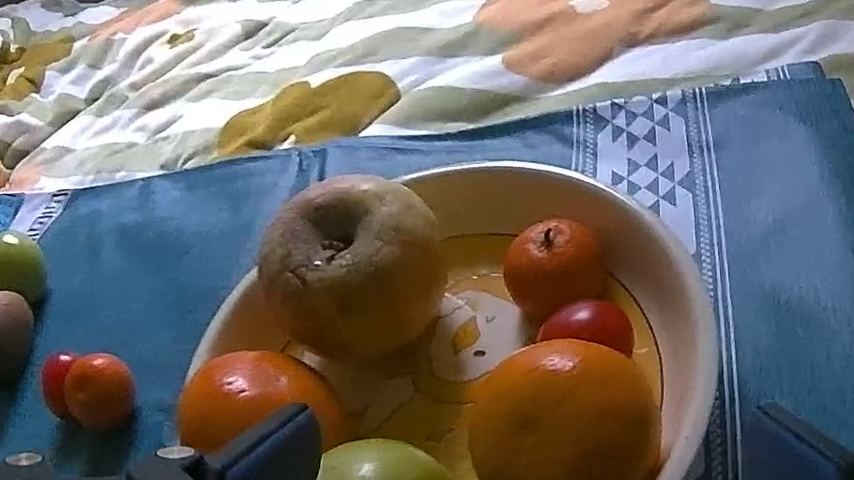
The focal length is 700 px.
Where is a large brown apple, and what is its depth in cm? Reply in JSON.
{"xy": [348, 260], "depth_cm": 24.3}
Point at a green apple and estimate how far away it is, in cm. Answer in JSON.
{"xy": [9, 264], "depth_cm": 35.4}
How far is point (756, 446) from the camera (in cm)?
12.2
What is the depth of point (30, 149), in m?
1.015
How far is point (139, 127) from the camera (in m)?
0.950
